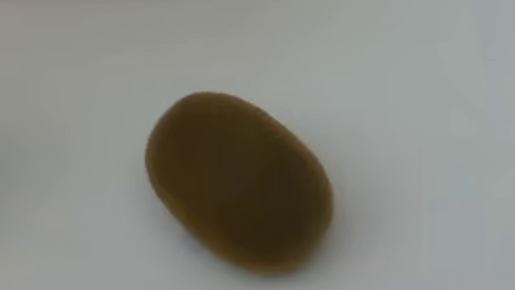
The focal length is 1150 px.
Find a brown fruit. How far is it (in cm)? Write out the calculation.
Location: (241, 182)
Edge pixels: (168, 110), (313, 255)
Size in the image = sqrt((313 - 168)**2 + (255 - 110)**2) = 205 px
Physical size ~ 8.2 cm
Distance = focal length * physical size / size in the image = 1150 * 8.2 / 205 = 46.0 cm
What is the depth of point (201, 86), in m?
0.511
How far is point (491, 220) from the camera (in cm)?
45.1
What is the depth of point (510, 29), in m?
0.523
